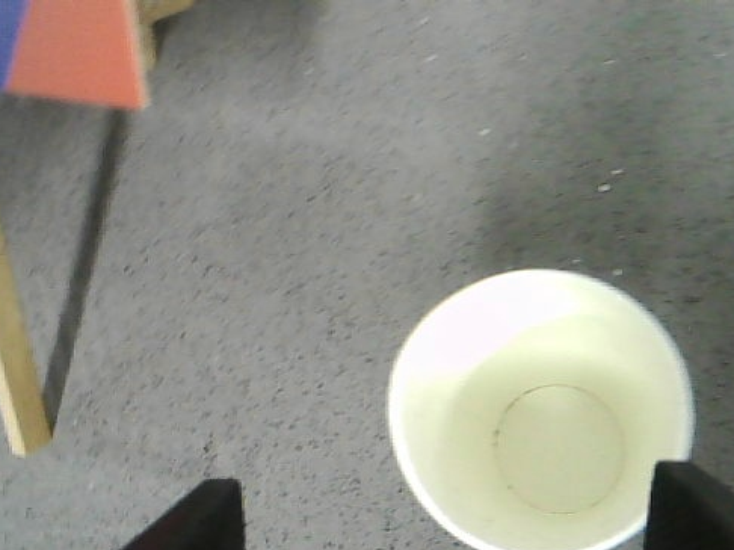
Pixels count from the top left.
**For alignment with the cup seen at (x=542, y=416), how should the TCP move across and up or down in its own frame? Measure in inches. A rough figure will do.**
The alignment correction needed for the cup seen at (x=542, y=416) in the gripper's own frame is 2 in to the right and 4 in down.

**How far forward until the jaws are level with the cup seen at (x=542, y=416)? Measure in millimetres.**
The cup seen at (x=542, y=416): 202 mm.

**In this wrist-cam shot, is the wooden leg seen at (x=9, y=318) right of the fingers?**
no

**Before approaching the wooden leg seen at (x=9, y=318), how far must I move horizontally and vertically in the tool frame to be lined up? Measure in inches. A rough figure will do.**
Shift 8 in to the left and 2 in down.

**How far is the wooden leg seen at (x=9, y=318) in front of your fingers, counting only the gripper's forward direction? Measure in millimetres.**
Approx. 229 mm.

